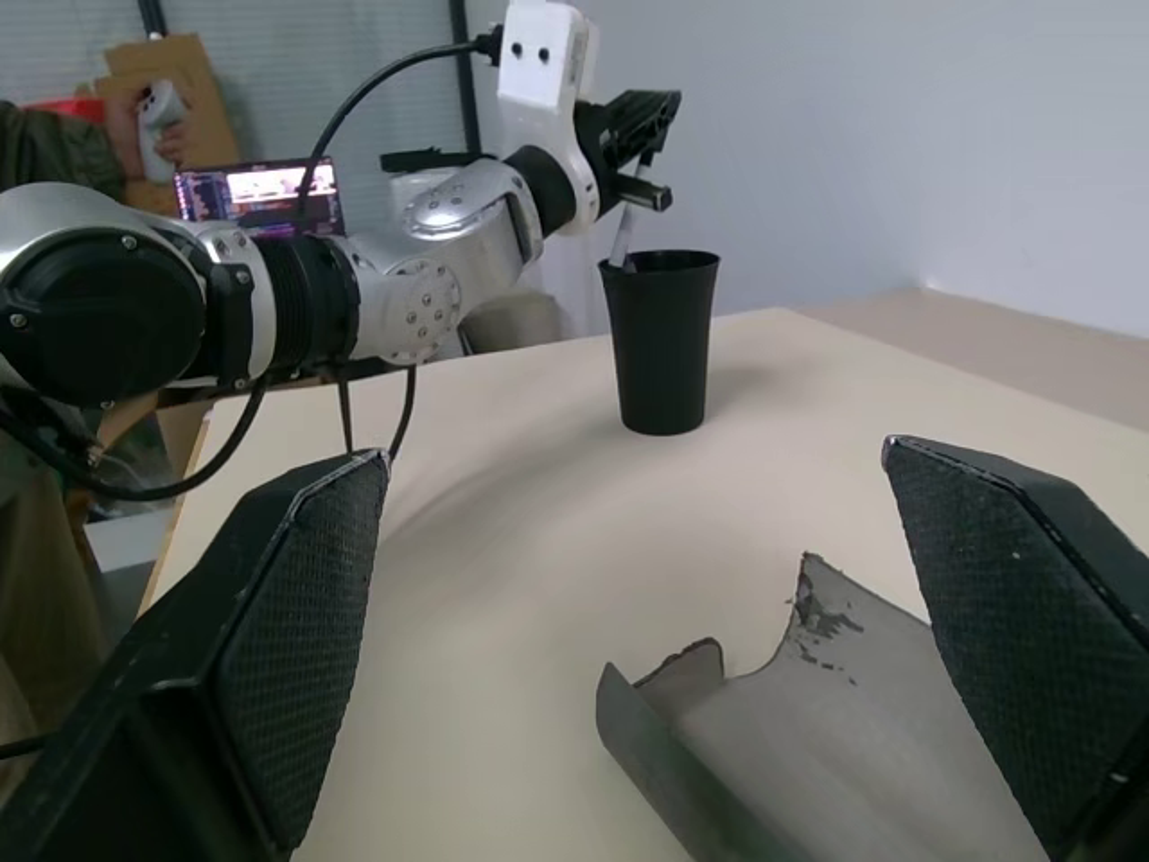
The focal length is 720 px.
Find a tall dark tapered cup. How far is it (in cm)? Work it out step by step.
Position in the image: (672, 358)
Opposite edges: (613, 343), (708, 343)
Size in the image = 708 - 613 = 95 px
Real size ~ 6.6 cm
Depth = focal length * real size / size in the image = 720 * 6.6 / 95 = 50.0 cm
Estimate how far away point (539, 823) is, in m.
0.23
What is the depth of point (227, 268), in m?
0.27
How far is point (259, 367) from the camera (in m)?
0.29
